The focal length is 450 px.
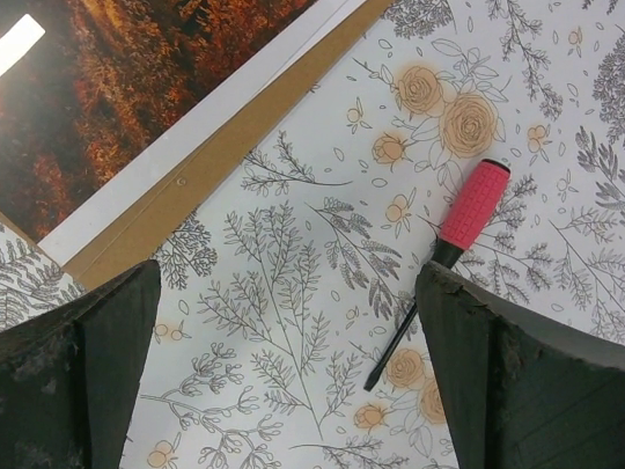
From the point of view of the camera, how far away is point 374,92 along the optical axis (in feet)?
0.852

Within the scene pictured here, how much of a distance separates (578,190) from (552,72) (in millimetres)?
83

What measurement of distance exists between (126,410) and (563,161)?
0.303 metres

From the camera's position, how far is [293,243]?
26.3 centimetres

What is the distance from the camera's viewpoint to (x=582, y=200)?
1.047 feet

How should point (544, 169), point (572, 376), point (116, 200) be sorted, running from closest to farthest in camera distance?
point (572, 376) → point (116, 200) → point (544, 169)

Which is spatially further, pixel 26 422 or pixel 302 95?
pixel 302 95

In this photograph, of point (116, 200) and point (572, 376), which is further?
point (116, 200)

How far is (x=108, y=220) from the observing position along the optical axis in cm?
22.7

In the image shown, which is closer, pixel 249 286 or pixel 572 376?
pixel 572 376

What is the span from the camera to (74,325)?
0.092 m

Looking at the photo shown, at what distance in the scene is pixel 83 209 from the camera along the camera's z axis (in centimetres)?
22.3

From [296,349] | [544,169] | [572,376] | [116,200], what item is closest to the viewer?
[572,376]

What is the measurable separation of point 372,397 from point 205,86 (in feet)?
0.713

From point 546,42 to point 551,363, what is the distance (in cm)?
27.6

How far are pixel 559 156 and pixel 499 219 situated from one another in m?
0.060

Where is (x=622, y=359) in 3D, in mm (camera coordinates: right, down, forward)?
(49, 20, 74)

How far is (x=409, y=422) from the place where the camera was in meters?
0.313

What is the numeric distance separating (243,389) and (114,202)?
0.133m

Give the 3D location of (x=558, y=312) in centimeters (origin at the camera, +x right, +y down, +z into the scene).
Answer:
(17.6, 5.5, 33.3)

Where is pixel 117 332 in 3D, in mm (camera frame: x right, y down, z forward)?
(-49, 25, 113)

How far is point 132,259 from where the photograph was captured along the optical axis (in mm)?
236

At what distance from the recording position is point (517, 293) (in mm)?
318
